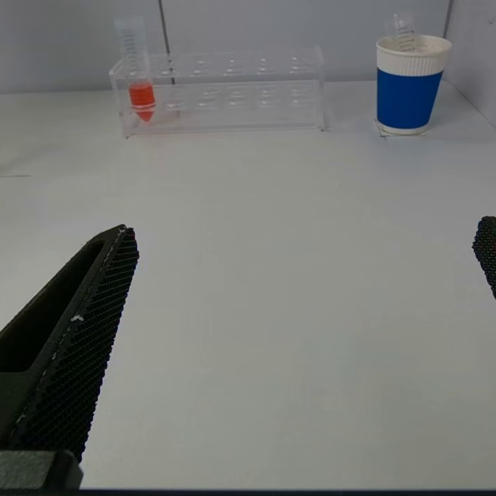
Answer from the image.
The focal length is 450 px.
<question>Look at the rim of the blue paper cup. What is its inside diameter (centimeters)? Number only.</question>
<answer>6.8</answer>
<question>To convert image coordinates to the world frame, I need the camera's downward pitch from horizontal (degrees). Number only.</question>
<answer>38</answer>
